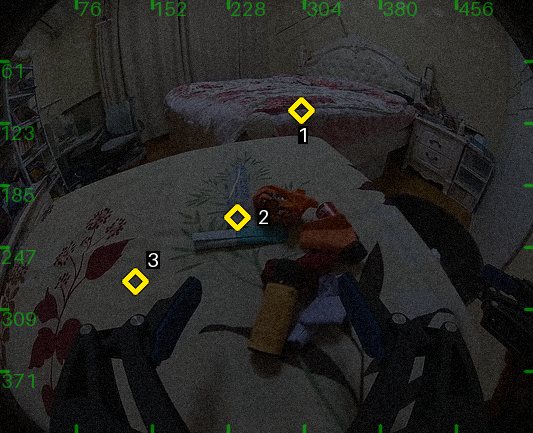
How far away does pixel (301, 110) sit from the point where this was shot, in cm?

Pixel (301, 110) has a depth from the camera of 72.3 centimetres.

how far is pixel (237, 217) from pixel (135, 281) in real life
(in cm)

Between pixel (135, 281) and pixel (237, 217), the distance is 13.1 centimetres.

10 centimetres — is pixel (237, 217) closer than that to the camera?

no

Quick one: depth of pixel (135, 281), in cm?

Measured from the camera, pixel (135, 281) is 17.1 centimetres away.

